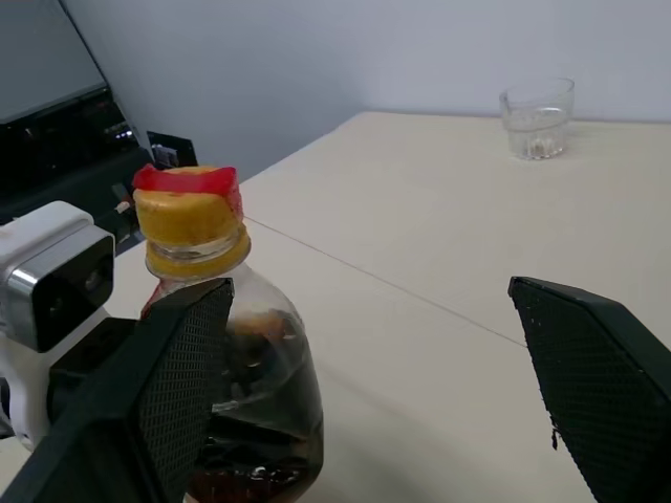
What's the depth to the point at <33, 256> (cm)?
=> 14.6cm
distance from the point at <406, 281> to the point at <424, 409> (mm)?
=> 147mm
